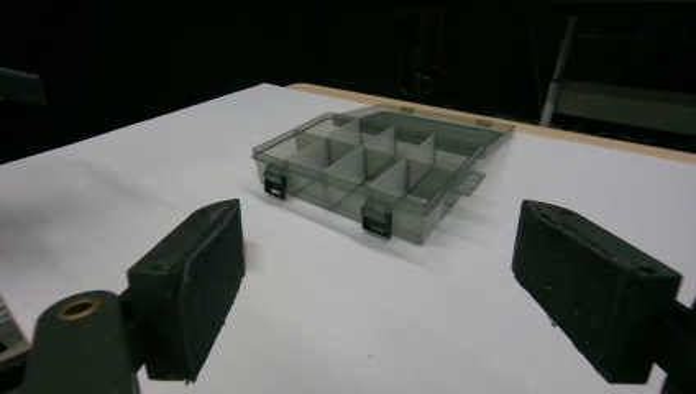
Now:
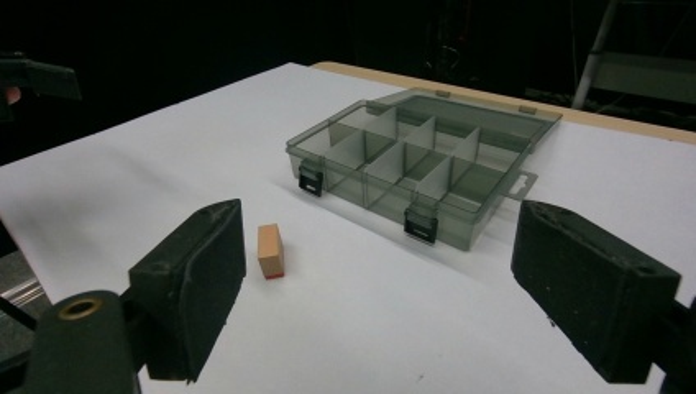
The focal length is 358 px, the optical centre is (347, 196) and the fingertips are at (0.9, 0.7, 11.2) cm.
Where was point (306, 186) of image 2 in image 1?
[270, 190]
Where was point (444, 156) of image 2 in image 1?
[400, 159]
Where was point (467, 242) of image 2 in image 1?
[419, 236]
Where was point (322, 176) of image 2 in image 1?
[286, 180]
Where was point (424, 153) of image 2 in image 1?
[386, 160]
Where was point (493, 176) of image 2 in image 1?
[445, 176]
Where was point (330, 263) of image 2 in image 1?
[290, 258]
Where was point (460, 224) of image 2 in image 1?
[412, 218]
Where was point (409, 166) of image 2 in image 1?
[371, 171]
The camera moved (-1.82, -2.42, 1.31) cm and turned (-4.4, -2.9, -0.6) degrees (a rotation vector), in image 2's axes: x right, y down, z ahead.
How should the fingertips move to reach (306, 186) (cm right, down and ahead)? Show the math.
Match in image 1: (270, 190)
Lens distortion: small
Without the rotation = (270, 190) rotated by (4.4, 2.9, 0.6) degrees = (289, 162)
Disparity in y = 162 - 186 = -24 px
Pixels from centre = 162 - 196 = -34 px
Depth = (focal length * move down - pixels from centre * move ahead) / disparity = (358 * (-2.42) - (-34) * 1.31) / (-24) = (-866.36 - (-44.54)) / (-24) = -821.82 / (-24) = 34.2 cm
Right of the camera = (x - centre x) * depth / focal length = (306 - 347) * 34.2 / 358 = -3.9 cm
Down from the camera = (y - centre y) * depth / focal length = (186 - 196) * 34.2 / 358 = -1.0 cm
Offset = (right, down, depth) - fingertips = (-3.9, -1.0, 34.2) - (0.9, 0.7, 11.2) = (-4.8, -1.7, 23.0) cm
Between the fingers? no
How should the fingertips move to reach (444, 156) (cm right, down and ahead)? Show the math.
Match in image 1: (400, 159)
Lens distortion: small
Without the rotation = (400, 159) rotated by (4.4, 2.9, 0.6) degrees = (420, 131)
Disparity in y = 131 - 156 = -25 px
Pixels from centre = 131 - 196 = -65 px
Depth = (focal length * move down - pixels from centre * move ahead) / disparity = (358 * (-2.42) - (-65) * 1.31) / (-25) = (-866.36 - (-85.15)) / (-25) = -781.21 / (-25) = 31.2 cm
Right of the camera = (x - centre x) * depth / focal length = (444 - 347) * 31.2 / 358 = 8.5 cm
Down from the camera = (y - centre y) * depth / focal length = (156 - 196) * 31.2 / 358 = -3.5 cm
Offset = (right, down, depth) - fingertips = (8.5, -3.5, 31.2) - (0.9, 0.7, 11.2) = (7.6, -4.2, 20.0) cm
Between the fingers? no
